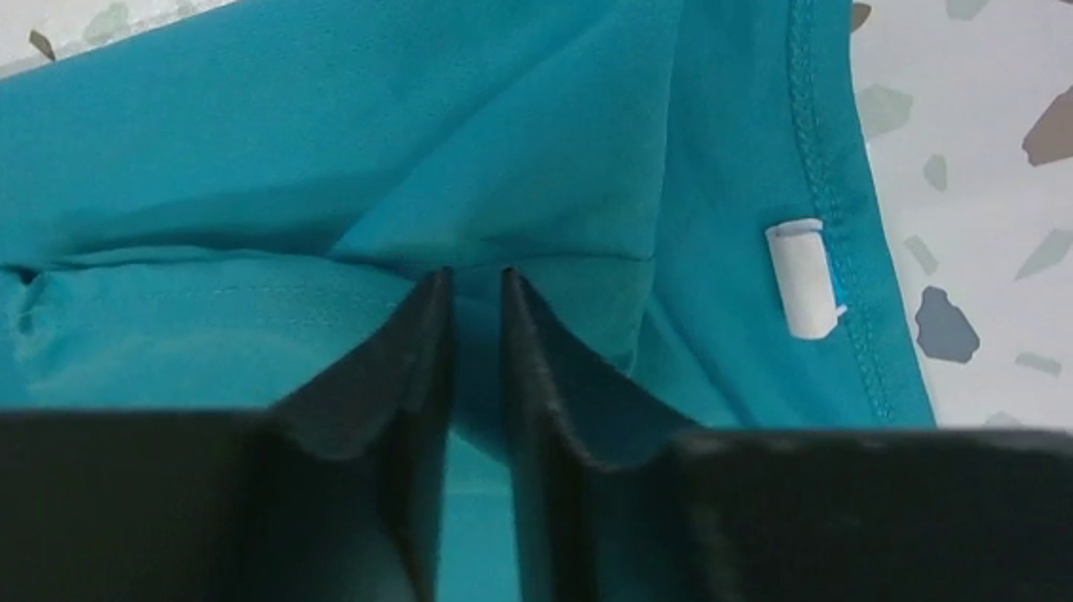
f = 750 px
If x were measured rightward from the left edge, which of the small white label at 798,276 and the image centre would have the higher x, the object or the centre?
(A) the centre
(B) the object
B

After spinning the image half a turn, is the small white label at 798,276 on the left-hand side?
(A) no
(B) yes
B

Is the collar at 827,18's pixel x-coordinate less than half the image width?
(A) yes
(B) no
B

